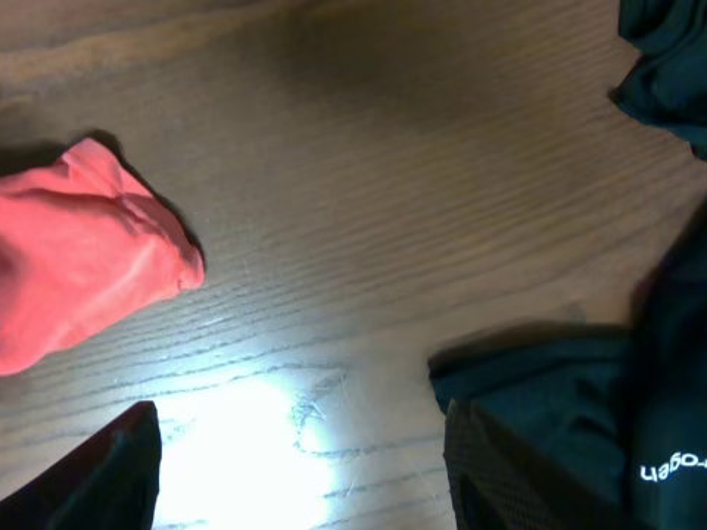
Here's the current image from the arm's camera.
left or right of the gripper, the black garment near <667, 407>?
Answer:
Right!
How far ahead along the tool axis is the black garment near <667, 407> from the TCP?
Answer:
116 millimetres in the pointing direction.
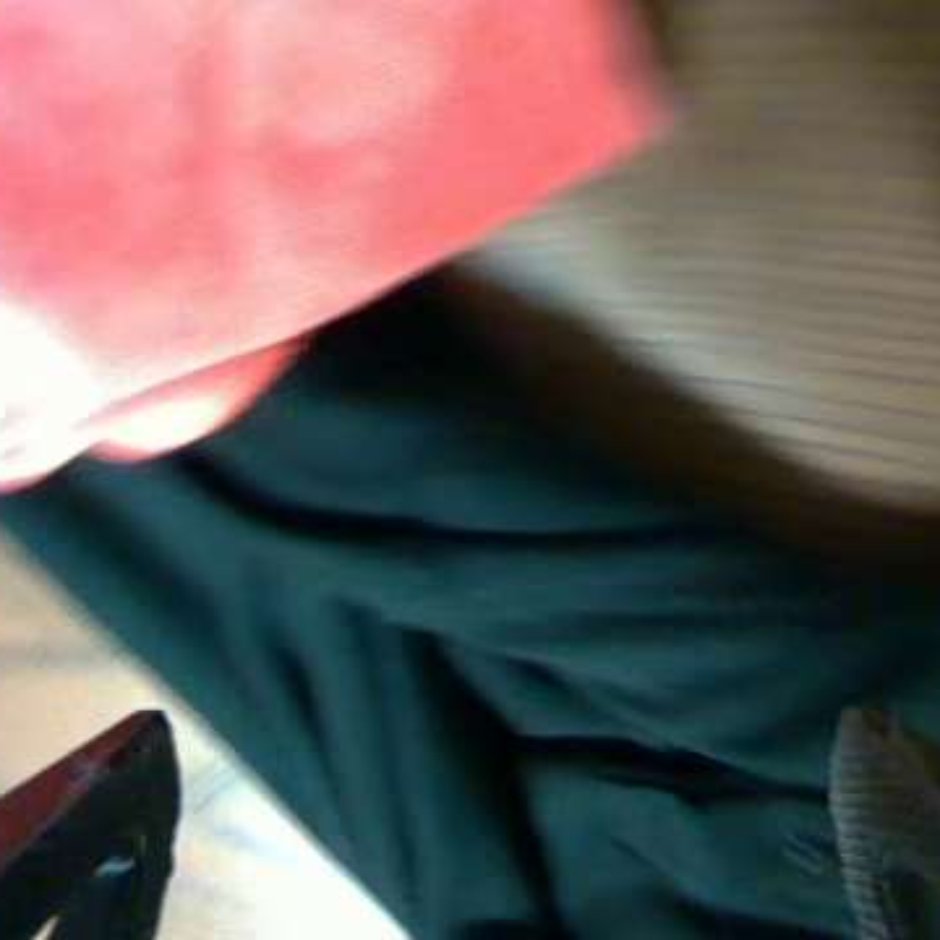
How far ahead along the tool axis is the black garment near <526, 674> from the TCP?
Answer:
89 millimetres in the pointing direction.
